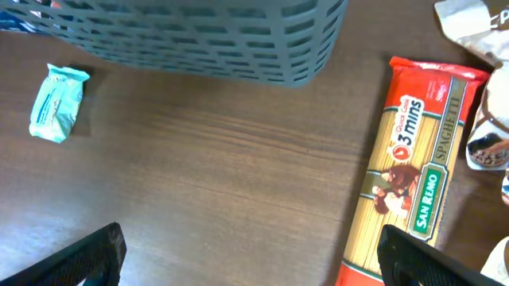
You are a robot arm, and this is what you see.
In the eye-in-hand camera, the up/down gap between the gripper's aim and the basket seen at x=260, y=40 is 6 cm up.
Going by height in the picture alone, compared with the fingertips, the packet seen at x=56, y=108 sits higher.
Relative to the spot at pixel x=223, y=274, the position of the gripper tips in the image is higher.
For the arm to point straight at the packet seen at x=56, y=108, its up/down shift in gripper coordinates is 5 cm down.
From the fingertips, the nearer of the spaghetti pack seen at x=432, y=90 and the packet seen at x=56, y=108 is the spaghetti pack.
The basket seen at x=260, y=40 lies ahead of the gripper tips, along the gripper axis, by 15 cm.
